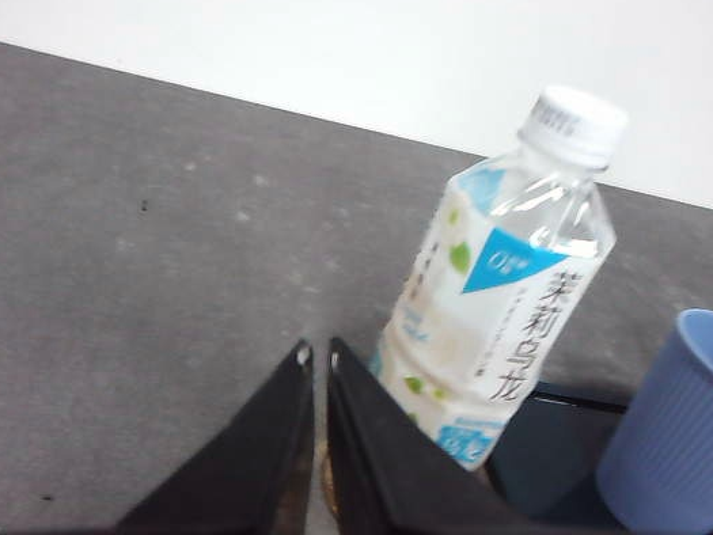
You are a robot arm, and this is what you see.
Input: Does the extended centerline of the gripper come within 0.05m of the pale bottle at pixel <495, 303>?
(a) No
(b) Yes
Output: a
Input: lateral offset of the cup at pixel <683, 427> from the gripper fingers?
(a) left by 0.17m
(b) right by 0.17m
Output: b
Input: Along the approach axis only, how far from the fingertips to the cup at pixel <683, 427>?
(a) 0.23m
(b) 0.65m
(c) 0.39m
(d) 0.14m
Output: d
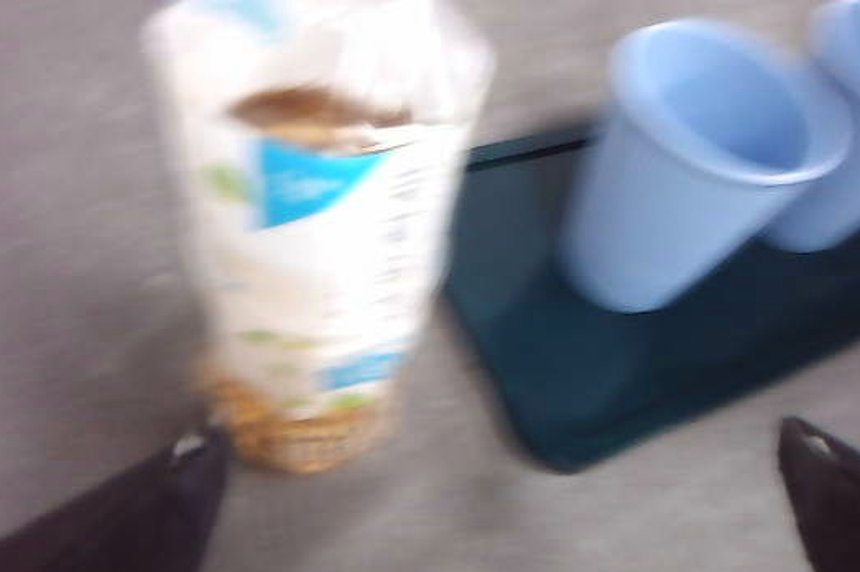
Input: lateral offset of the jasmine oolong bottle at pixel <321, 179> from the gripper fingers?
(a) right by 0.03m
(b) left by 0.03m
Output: b
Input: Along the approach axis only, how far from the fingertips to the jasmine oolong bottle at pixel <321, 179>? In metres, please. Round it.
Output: 0.03m
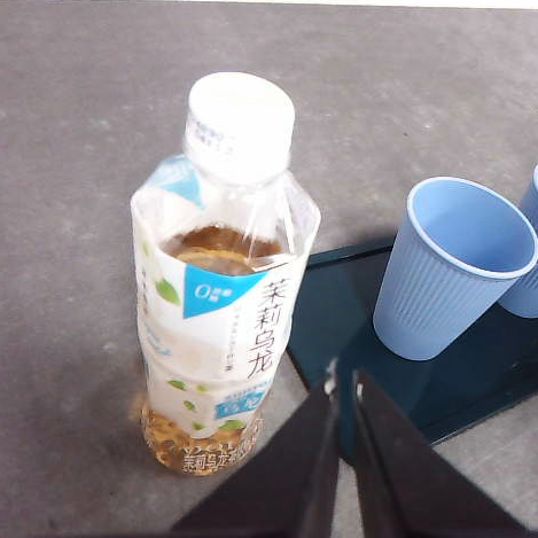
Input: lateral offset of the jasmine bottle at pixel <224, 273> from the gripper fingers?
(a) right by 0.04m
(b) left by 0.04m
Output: b
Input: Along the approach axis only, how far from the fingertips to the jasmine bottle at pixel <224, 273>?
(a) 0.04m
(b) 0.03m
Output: a
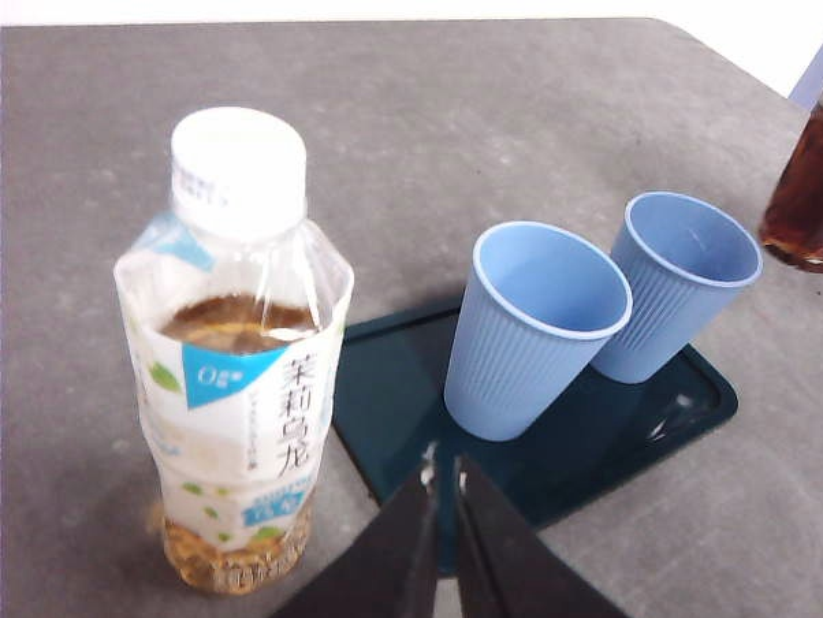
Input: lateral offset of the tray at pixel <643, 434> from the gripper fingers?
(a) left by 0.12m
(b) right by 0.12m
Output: b
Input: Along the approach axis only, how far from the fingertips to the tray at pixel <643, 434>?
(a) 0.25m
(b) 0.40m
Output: a
